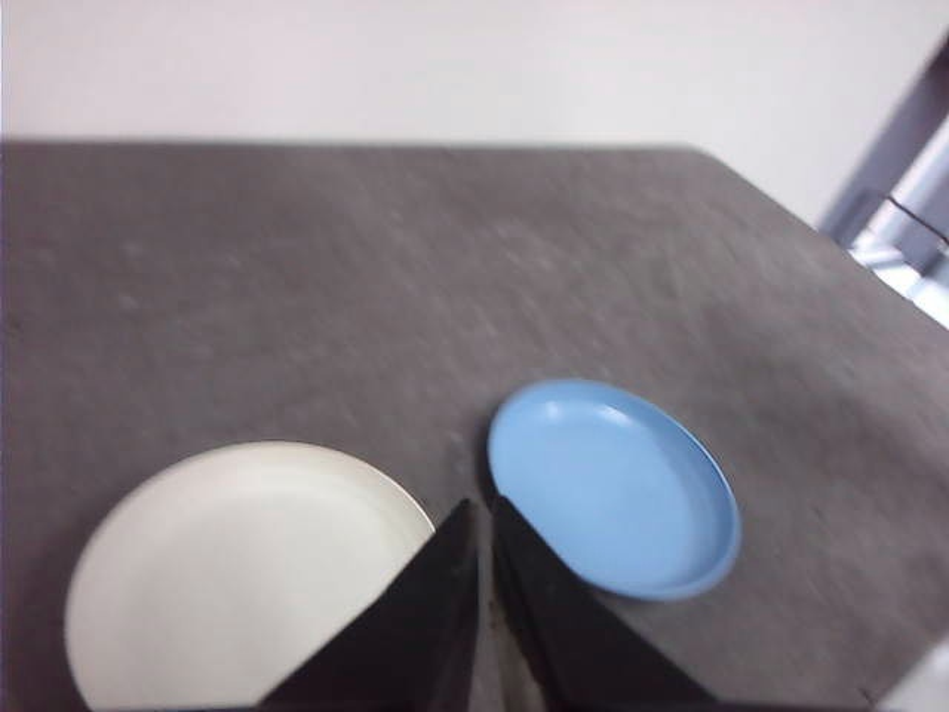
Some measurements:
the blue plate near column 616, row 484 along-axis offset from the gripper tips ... 36.0 cm.
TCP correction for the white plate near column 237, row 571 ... Left by 14.9 cm and down by 19.1 cm.
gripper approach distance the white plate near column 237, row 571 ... 22.8 cm.
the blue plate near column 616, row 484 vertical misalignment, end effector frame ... Down by 21.1 cm.
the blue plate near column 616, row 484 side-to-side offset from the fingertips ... Right by 10.2 cm.
